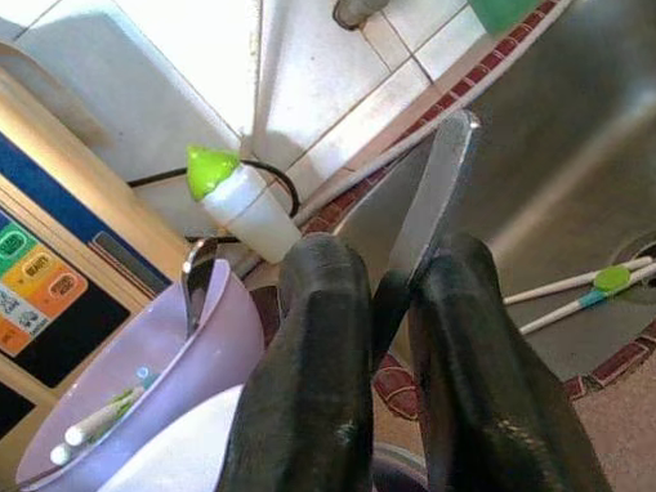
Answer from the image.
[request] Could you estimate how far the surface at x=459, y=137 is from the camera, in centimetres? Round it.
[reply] The camera is 8 cm from the surface at x=459, y=137.
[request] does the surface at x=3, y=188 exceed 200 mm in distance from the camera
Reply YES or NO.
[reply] YES
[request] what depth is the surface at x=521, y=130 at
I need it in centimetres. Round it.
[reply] 48 cm.
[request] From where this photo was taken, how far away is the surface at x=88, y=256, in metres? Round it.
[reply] Estimated at 0.34 m.
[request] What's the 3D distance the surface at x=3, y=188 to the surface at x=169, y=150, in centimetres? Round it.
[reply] Best guess: 19 cm.
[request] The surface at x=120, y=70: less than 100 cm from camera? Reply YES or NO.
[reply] YES
